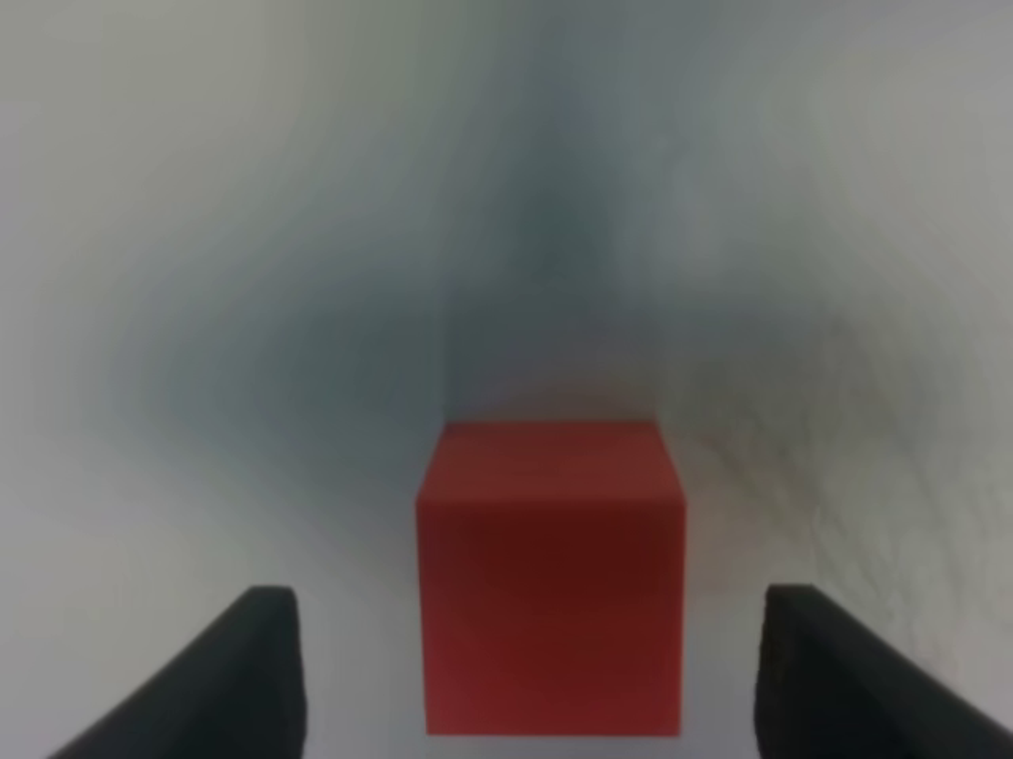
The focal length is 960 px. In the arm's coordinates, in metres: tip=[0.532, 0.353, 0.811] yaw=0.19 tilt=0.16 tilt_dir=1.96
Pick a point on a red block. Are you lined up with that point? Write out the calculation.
Red block: pixel (554, 521)
Spot straight below the gripper: (541, 541)
Gap right in the image: about 0.002 m
Gap up in the image: about 0.004 m
Image right, in the arm's axes = (cos(yaw), sin(yaw)) = (cos(0.19), sin(0.19)) = (0.982, 0.189)
Image up, in the arm's axes = (-sin(yaw), cos(yaw)) = (-0.189, 0.982)
Move = gap right * image right + gap up * image up = 0.002 * (0.982, 0.189) + 0.004 * (-0.189, 0.982) = (0.001, 0.004) m
Goal = tip + move = (0.532, 0.353) + (0.001, 0.004) = (0.533, 0.357) m
Distance to move = sqrt(0.001^2 + 0.004^2) = 0.004 m
Lined up (within 0.02 m)? 0.004 < 0.02, so yes
